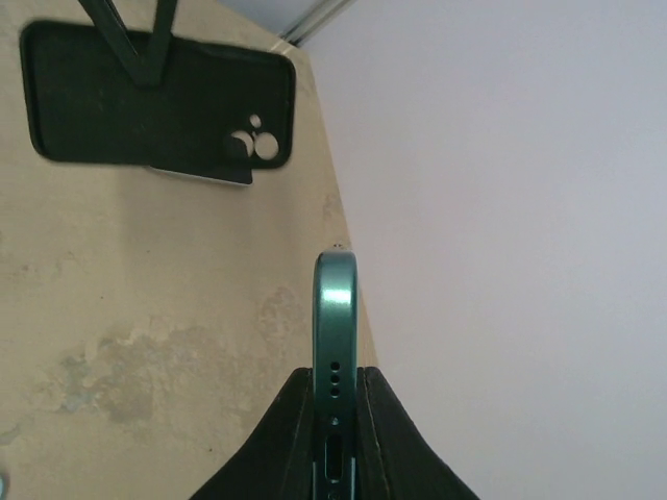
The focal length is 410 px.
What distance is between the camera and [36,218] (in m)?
0.347

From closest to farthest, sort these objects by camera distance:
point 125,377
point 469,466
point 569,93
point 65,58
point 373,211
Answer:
point 65,58, point 125,377, point 569,93, point 469,466, point 373,211

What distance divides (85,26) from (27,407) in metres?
0.275

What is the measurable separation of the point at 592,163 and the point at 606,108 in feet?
0.201

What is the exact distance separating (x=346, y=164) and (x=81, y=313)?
1.543 feet

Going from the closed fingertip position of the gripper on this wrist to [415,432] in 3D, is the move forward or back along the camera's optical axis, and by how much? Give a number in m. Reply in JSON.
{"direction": "back", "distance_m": 0.032}

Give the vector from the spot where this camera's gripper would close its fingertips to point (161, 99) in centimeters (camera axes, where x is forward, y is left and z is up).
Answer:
(14.6, 10.3, 12.2)

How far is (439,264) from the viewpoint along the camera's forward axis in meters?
0.587

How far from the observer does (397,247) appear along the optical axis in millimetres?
633

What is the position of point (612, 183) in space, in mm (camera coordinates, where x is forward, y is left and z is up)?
(452, -312, 72)

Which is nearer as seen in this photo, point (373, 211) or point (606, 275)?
point (606, 275)

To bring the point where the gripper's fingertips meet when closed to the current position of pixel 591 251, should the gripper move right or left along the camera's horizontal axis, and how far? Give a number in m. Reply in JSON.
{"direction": "right", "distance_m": 0.295}

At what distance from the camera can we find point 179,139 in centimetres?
25.3

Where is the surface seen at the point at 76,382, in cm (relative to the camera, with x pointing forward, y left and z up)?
(33.4, 21.3, -11.2)

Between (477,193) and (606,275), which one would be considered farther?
(477,193)

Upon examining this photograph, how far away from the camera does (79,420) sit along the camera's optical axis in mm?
328

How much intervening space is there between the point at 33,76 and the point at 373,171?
19.84 inches

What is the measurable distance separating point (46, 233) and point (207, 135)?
0.656ft

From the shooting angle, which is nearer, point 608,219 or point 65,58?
point 65,58

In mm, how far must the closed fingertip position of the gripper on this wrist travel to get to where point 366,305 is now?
579

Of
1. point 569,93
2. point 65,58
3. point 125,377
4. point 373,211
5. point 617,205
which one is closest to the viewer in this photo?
point 65,58

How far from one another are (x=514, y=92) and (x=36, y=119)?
0.514 meters

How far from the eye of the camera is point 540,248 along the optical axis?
1.638 ft

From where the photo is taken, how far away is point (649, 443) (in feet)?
1.401

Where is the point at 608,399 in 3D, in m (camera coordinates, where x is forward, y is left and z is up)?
(0.451, -0.307, -0.169)

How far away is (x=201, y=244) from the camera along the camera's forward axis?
0.466 meters

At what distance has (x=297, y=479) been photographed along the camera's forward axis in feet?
0.195
